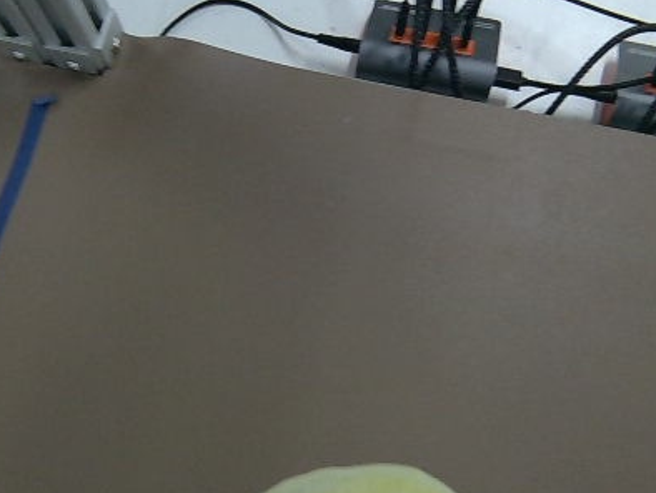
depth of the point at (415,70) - 18.8 in
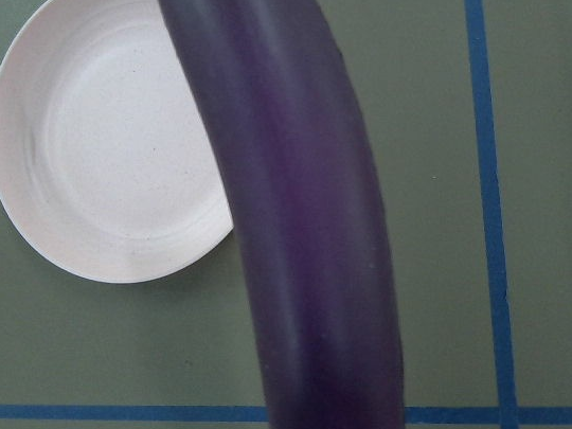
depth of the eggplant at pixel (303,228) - 4.1 in
